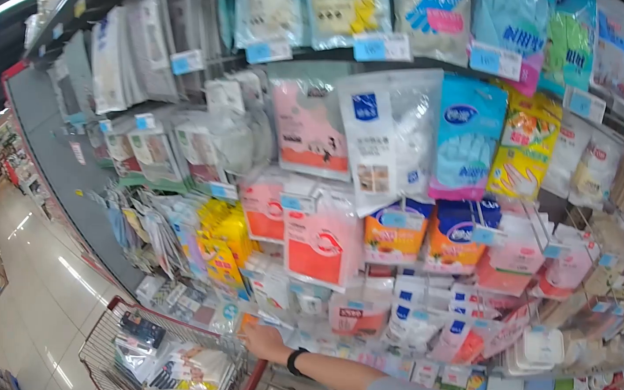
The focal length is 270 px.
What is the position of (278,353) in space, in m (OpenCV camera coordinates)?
(-0.082, 0.391, 0.585)

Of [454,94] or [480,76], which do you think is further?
[480,76]

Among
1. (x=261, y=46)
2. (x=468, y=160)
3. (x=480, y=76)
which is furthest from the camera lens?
(x=480, y=76)

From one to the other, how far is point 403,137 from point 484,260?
1.558 ft

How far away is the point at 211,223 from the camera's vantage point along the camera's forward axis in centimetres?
98.7

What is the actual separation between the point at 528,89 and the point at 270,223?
1.030 m

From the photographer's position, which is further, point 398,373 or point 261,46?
point 398,373

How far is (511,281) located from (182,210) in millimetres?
1250

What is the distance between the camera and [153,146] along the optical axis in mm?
866

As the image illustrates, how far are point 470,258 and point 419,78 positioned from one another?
518mm

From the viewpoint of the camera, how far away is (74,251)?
2205 millimetres

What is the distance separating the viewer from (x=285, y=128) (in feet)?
2.152

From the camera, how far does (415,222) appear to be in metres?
0.506

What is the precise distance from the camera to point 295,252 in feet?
3.402

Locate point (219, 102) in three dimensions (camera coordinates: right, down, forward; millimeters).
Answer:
(-217, -223, 591)

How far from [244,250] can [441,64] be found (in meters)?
0.919

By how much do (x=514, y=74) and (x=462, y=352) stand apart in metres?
0.889

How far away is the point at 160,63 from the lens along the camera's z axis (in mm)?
502

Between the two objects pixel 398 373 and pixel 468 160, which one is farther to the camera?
pixel 398 373

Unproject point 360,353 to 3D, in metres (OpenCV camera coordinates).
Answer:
(0.257, 0.825, 1.227)

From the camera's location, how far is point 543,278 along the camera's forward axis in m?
0.583

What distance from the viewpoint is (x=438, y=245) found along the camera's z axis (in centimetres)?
69.2

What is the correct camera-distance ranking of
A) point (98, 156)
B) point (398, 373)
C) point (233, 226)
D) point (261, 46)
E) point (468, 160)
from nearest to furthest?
point (261, 46) → point (468, 160) → point (233, 226) → point (398, 373) → point (98, 156)
